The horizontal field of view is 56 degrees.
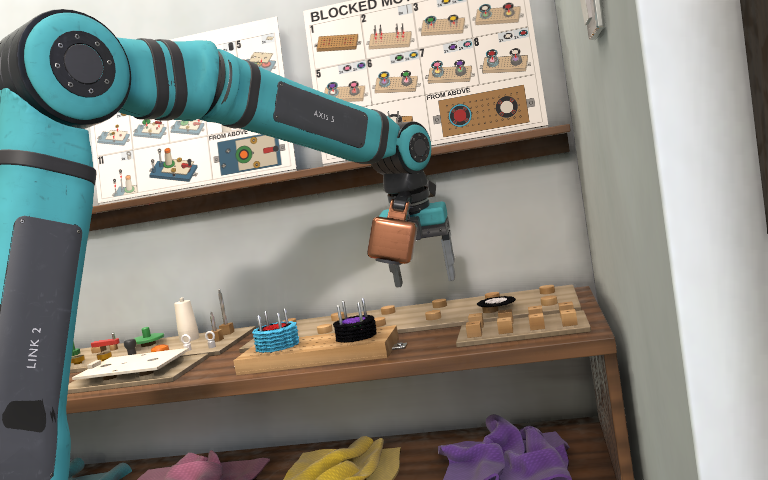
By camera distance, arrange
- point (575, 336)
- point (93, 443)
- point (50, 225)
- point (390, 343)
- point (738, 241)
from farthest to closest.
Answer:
1. point (93, 443)
2. point (390, 343)
3. point (575, 336)
4. point (50, 225)
5. point (738, 241)

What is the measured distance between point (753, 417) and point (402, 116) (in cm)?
88.3

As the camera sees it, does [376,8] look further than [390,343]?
Yes

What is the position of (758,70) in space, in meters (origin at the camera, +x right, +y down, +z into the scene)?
(0.274, -0.124, 0.531)

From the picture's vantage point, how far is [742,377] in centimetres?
58.7

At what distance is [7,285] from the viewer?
2.303 ft

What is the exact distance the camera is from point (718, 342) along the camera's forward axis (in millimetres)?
587

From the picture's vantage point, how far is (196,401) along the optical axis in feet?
5.235

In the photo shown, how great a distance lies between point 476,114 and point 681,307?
784 millimetres

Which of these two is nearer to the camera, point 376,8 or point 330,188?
point 376,8

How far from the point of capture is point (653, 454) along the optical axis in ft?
2.908

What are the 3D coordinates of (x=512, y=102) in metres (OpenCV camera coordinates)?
(0.231, -0.247, 1.304)

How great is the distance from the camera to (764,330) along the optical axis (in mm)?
579

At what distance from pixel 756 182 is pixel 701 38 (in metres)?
0.120

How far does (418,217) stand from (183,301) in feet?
1.890

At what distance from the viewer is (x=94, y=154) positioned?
1.468 metres

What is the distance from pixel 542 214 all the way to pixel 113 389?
839 mm

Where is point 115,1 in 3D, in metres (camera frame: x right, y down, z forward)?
(-0.560, -0.497, 1.514)

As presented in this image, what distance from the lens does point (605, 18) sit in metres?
0.742

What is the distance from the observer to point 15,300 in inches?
27.70

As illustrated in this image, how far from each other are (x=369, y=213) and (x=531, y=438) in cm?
53.3

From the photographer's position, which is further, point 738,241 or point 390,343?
point 390,343

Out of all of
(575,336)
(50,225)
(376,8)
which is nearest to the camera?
(50,225)
